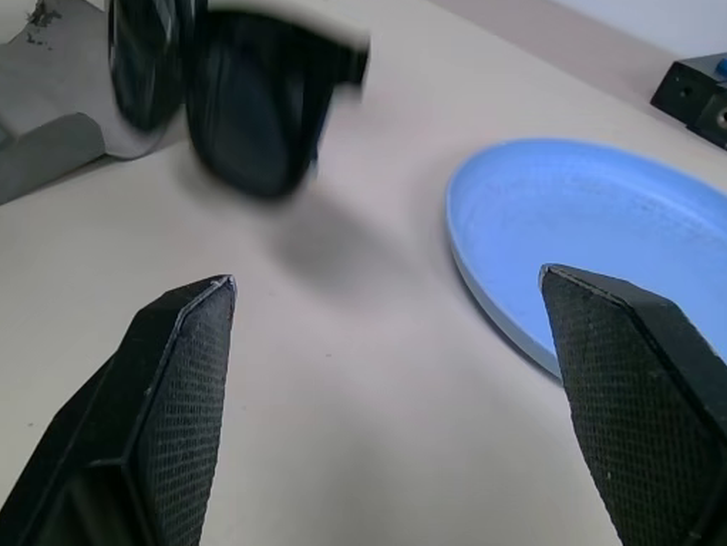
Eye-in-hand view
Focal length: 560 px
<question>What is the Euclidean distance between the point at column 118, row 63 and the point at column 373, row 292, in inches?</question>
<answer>Roughly 5 in.</answer>
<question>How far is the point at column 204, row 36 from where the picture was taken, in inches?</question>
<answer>That's 6 in.</answer>
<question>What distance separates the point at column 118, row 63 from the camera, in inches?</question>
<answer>7 in.</answer>
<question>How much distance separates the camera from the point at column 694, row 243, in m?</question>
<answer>0.32 m or so.</answer>
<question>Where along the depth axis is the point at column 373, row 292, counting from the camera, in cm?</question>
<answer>Looks like 24 cm.</answer>
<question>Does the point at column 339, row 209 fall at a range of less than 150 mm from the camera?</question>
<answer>no</answer>
